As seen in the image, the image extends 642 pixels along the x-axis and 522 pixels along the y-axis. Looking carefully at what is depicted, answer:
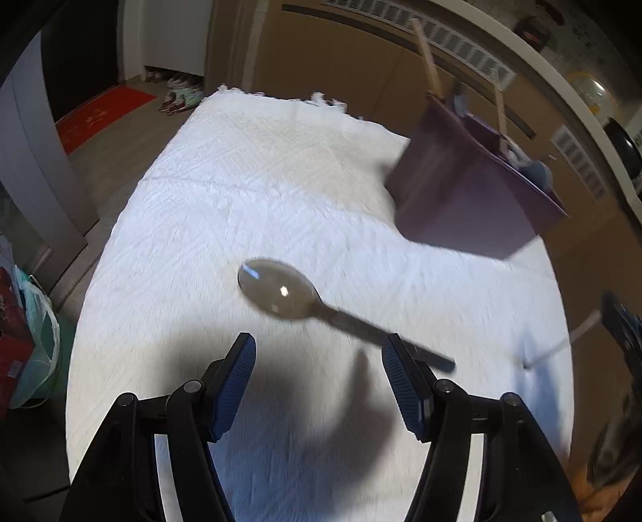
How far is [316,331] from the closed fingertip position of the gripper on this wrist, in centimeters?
1.5

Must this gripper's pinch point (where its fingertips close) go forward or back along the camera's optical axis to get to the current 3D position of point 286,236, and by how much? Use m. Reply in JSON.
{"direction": "forward", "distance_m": 0.038}

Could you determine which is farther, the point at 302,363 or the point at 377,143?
the point at 377,143

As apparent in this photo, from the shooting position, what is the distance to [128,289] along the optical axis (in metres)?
0.121

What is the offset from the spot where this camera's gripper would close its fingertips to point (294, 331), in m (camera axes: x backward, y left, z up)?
(-0.011, 0.014, 0.001)

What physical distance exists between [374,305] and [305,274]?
0.166 ft

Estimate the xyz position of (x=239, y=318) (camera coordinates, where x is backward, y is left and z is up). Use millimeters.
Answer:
(-136, 46, -26)

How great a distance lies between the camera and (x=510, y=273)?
0.773ft

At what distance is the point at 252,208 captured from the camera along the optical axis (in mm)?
171

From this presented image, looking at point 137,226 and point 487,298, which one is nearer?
point 137,226

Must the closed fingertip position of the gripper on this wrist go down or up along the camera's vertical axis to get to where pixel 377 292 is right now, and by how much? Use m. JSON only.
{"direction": "up", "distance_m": 0.021}

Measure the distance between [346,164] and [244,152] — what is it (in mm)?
97

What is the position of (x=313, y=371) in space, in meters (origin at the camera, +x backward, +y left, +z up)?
(-0.134, 0.004, -0.056)

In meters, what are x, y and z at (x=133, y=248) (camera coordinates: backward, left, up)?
(-0.132, 0.127, 0.017)

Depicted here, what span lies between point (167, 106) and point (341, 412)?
4.944 feet

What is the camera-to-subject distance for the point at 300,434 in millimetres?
115

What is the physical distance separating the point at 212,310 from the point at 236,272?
29mm

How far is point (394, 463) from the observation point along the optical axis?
117 mm

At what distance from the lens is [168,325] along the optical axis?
121 mm

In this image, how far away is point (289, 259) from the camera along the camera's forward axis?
16.2 cm

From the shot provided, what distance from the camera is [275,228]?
0.169 meters

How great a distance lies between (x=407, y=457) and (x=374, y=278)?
5.09 inches

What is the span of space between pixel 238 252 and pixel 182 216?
5.2 cm

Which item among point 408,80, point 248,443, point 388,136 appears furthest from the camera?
point 408,80

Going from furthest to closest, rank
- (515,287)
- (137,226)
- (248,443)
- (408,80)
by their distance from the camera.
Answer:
(408,80) → (515,287) → (137,226) → (248,443)

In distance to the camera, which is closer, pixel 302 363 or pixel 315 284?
pixel 302 363

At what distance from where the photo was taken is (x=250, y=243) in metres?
0.159
